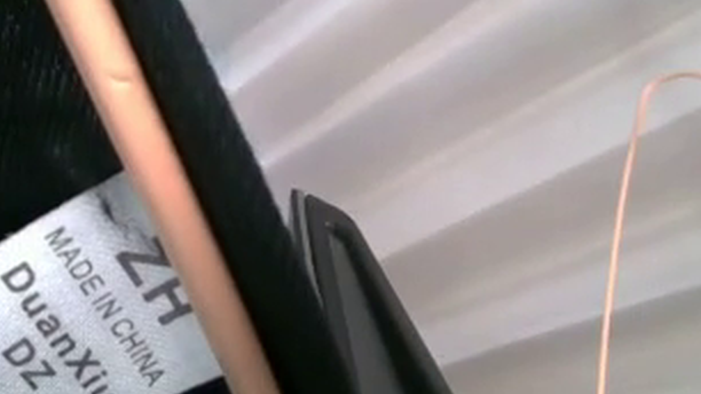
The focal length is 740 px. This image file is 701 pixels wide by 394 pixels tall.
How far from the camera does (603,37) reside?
42.34 inches

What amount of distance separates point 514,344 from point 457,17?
0.52 meters

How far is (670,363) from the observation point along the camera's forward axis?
1049 mm

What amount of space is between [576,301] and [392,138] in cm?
39.8

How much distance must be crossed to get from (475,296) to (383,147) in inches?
11.67

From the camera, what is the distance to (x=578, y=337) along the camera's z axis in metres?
1.12

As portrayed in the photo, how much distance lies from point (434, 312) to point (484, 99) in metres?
0.35

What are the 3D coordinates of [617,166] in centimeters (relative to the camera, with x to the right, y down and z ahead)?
(34.7, -3.9, 105.9)

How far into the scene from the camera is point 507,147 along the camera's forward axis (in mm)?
1174

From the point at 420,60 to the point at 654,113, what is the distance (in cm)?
37.1

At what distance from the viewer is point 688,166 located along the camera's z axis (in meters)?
1.02

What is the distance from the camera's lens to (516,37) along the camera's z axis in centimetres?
115.5

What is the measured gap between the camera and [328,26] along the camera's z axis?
137.7 cm

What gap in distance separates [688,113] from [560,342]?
35.9 cm

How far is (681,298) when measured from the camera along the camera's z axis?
3.393 feet

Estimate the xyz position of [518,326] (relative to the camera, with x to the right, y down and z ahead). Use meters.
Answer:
(0.250, 0.200, 1.179)

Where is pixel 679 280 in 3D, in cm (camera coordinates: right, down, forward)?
(41.8, 11.1, 103.5)

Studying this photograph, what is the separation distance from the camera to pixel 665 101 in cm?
103.2
